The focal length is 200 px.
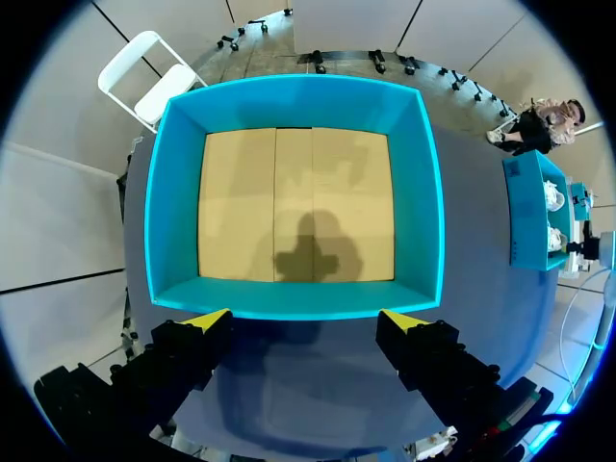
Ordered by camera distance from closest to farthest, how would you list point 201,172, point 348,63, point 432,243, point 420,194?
point 432,243 < point 420,194 < point 201,172 < point 348,63

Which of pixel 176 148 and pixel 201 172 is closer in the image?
pixel 176 148

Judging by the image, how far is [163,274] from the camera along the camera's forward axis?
0.753 ft

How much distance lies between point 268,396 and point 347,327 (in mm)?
247

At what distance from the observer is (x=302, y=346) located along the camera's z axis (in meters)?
0.34

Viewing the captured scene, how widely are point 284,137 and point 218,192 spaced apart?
0.16m

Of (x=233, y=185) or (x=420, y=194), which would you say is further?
(x=233, y=185)

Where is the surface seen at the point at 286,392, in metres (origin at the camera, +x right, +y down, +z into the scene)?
(-0.043, 0.338, 0.343)

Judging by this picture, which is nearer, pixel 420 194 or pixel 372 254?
pixel 420 194

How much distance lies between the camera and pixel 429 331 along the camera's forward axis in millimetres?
67

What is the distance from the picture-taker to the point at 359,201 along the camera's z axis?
340mm

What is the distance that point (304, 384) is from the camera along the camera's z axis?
34.4 centimetres

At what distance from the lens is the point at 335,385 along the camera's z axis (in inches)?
13.54

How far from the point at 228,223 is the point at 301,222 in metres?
0.13

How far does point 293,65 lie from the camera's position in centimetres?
109.5

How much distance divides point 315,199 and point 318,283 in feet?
0.46

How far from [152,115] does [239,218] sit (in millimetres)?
1046

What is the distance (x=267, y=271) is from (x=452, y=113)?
1.87 meters

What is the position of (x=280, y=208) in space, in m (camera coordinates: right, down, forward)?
(-0.043, -0.046, 0.339)

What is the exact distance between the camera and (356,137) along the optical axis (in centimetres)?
33.8

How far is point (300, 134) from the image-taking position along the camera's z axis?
33.8cm

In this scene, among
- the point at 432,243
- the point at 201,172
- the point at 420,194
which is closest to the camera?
the point at 432,243

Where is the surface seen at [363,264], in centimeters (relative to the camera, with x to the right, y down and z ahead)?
(9.8, 4.9, 33.9)
